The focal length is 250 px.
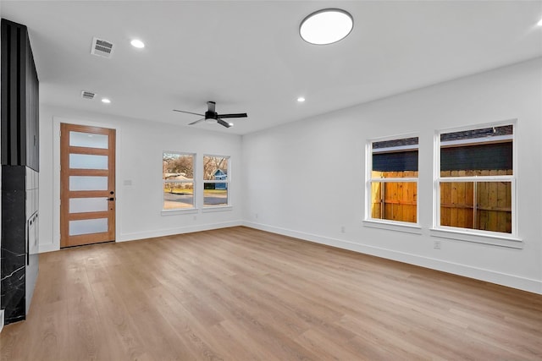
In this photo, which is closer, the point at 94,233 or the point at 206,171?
the point at 94,233

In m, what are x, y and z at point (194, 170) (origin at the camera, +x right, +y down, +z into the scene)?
(-2.08, -0.28, 6.88)

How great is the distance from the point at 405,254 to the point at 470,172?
158 cm

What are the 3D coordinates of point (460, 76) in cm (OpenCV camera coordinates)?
(265, -146, 355)

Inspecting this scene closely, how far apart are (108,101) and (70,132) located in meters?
1.30

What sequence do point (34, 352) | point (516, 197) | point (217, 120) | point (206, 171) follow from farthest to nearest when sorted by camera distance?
point (206, 171) → point (217, 120) → point (516, 197) → point (34, 352)

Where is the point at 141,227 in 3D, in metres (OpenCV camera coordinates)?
(-3.00, 1.10, 5.89)

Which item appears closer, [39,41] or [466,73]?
[39,41]

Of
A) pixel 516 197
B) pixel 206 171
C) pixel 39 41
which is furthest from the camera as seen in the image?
pixel 206 171

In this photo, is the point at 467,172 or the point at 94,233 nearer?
the point at 467,172

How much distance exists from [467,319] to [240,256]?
318 centimetres

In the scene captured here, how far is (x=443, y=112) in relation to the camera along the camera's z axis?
3783mm

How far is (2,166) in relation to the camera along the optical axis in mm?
2348

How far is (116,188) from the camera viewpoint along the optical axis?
5.57 metres

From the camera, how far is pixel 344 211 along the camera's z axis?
506 cm

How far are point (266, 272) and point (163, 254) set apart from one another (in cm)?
211

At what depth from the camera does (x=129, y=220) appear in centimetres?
572

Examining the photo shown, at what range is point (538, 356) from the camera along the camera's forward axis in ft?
6.35

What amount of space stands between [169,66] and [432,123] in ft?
12.8

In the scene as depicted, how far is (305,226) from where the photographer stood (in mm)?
5852

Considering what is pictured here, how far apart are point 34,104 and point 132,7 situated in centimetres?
205

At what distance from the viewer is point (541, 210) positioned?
3000 millimetres

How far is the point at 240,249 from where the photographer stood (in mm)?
4941
